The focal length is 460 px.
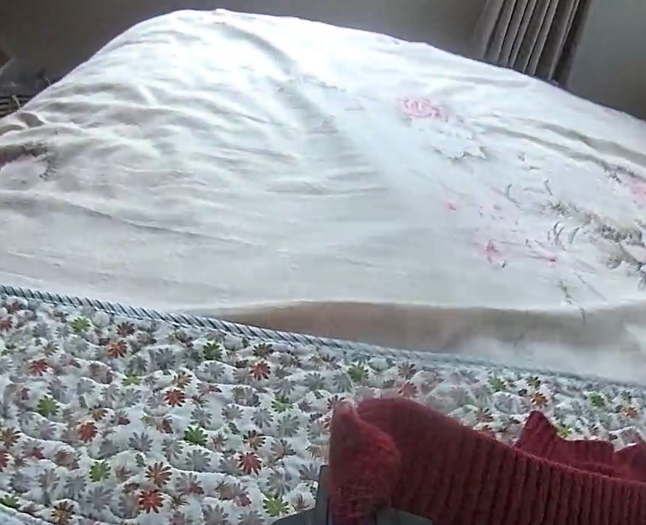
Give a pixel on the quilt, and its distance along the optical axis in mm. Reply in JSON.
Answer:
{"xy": [16, 449], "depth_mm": 198}

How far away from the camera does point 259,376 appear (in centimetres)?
28.0

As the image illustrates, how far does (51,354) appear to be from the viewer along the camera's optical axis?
0.254 m

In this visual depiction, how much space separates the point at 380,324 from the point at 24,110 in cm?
61.6

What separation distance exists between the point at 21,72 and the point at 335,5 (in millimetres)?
1187

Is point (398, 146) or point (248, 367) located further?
point (398, 146)

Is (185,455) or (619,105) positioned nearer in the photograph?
(185,455)

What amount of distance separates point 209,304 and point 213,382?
0.226ft

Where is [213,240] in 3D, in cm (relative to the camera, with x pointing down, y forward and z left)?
(-2.1, 38.7, 9.4)

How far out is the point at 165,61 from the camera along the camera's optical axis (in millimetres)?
706

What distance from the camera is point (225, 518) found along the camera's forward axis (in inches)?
7.94

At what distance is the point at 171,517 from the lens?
195 mm

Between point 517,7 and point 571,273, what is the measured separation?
1193mm

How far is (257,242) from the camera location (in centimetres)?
39.2

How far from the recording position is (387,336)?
0.322m

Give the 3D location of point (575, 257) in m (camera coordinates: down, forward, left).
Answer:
(-0.017, 0.450, -0.277)

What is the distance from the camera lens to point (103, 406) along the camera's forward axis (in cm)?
23.8

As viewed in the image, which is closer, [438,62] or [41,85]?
[438,62]
